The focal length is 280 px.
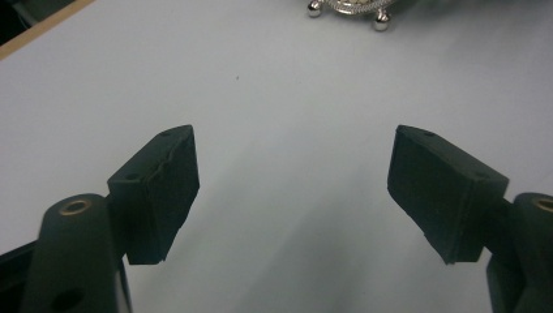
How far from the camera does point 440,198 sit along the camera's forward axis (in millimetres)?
82

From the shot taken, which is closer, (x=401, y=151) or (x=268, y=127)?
(x=401, y=151)

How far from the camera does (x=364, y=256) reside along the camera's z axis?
0.409 feet

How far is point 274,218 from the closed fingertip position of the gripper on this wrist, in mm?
50

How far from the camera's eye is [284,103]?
186 mm

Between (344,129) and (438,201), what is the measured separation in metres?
0.088

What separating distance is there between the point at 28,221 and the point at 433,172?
0.720ft

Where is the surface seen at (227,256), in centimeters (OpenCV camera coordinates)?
(-2.4, 4.8, 13.6)

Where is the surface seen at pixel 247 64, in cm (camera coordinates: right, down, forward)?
(-2.2, -7.0, 21.5)

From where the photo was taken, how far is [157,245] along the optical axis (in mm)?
77

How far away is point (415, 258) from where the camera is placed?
0.120 meters

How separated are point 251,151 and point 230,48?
0.354 feet

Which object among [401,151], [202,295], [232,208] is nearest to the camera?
[401,151]

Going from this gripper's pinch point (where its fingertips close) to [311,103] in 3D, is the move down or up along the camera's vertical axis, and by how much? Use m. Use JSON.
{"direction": "up", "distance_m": 0.029}

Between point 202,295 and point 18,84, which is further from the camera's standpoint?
point 18,84

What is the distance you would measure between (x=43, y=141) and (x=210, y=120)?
0.133m

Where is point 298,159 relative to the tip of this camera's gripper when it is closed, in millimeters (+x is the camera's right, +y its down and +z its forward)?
(7, 6, 52)

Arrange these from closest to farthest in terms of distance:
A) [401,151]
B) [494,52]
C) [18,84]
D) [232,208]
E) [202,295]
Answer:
[401,151], [202,295], [232,208], [494,52], [18,84]

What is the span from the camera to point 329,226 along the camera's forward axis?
0.443 ft

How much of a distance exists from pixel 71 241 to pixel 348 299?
0.333 ft

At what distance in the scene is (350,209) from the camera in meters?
0.138

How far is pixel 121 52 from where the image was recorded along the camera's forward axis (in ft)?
0.856

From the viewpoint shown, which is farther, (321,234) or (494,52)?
(494,52)

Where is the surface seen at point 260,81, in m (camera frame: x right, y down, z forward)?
(-0.012, -0.054, 0.202)

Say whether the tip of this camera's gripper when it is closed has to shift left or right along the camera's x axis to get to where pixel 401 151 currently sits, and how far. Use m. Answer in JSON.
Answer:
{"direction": "right", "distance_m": 0.039}

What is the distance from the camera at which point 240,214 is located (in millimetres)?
148

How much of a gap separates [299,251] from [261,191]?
0.125ft
